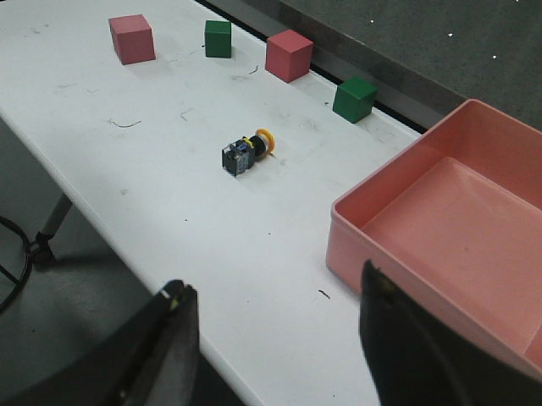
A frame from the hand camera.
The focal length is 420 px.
To reach the green cube at [356, 93], the pink bin at [446, 217] would have to move horizontally in the image, toward the left.
The way the pink cube at [289, 52] must go, vertically in the frame, to land at the pink bin at [446, 217] is down.
In the frame, the pink bin at [446, 217] relative to the pink cube at [289, 52] is on the right.
